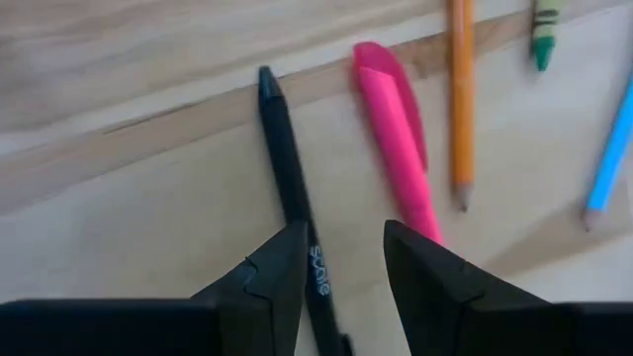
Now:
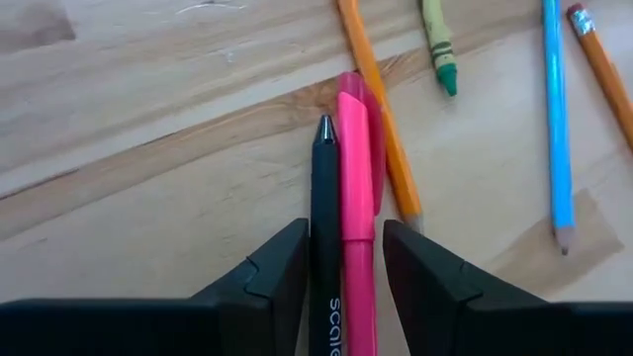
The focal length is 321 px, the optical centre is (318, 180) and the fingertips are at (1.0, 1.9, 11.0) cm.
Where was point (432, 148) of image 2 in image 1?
[502, 121]
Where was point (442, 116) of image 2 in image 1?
[524, 89]
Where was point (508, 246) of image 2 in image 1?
[536, 220]
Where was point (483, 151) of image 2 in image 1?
[541, 131]
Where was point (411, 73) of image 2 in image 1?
[508, 40]
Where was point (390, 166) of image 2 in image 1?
[455, 134]
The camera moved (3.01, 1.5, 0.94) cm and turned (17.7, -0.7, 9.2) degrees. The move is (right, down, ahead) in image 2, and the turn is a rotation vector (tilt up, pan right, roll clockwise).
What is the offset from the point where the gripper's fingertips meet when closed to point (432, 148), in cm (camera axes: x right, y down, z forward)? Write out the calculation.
In image 1: (502, 121)
Lens distortion: small
Corrected for the turn = (502, 121) rotated by (-17.7, 0.7, -9.2) degrees = (499, 192)
Disparity in x = 499 - 432 = 67 px
Pixels from centre = 499 - 318 = 181 px
Depth = (focal length * move right - pixels from centre * move ahead) / disparity = (321 * 3.01 - 181 * 0.94) / 67 = (966.21 - 170.14) / 67 = 796.07 / 67 = 11.9 cm
Right of the camera = (x - centre x) * depth / focal length = (432 - 318) * 11.9 / 321 = 4.2 cm
Down from the camera = (y - centre y) * depth / focal length = (148 - 180) * 11.9 / 321 = -1.2 cm
From the fingertips = (right, down, depth) - fingertips = (4.2, -1.2, 11.9) - (1.0, 1.9, 11.0) = (3.2, -3.1, 0.9) cm
Between the fingers? no
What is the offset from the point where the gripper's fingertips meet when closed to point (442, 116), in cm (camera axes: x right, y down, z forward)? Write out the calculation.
In image 1: (524, 89)
Lens distortion: small
Corrected for the turn = (524, 89) rotated by (-17.7, 0.7, -9.2) degrees = (510, 159)
Disparity in x = 510 - 442 = 68 px
Pixels from centre = 510 - 318 = 192 px
Depth = (focal length * move right - pixels from centre * move ahead) / disparity = (321 * 3.01 - 192 * 0.94) / 68 = (966.21 - 180.48) / 68 = 785.73 / 68 = 11.6 cm
Right of the camera = (x - centre x) * depth / focal length = (442 - 318) * 11.6 / 321 = 4.5 cm
Down from the camera = (y - centre y) * depth / focal length = (116 - 180) * 11.6 / 321 = -2.3 cm
From the fingertips = (right, down, depth) - fingertips = (4.5, -2.3, 11.6) - (1.0, 1.9, 11.0) = (3.5, -4.2, 0.6) cm
Between the fingers? no
